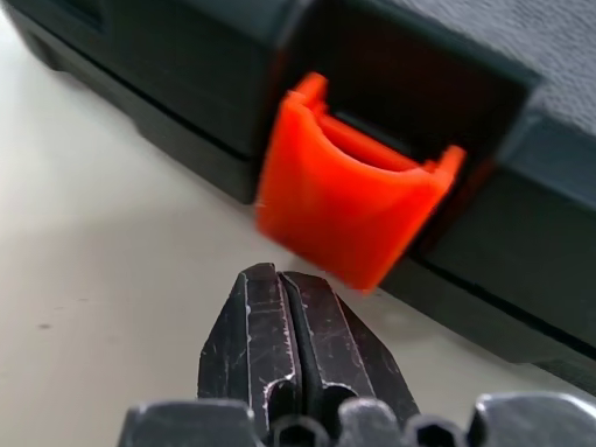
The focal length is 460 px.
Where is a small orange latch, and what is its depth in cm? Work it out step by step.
Position in the image: (353, 204)
Edges: (268, 145), (422, 226)
Size in pixels = sqrt((422 - 268)^2 + (226 - 145)^2) = 174 px
True size ≈ 2.8 cm
Distance = focal length * true size / size in pixels = 460 * 2.8 / 174 = 7.4 cm
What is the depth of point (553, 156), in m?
0.06
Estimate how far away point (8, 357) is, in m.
0.10
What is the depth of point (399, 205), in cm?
6.7
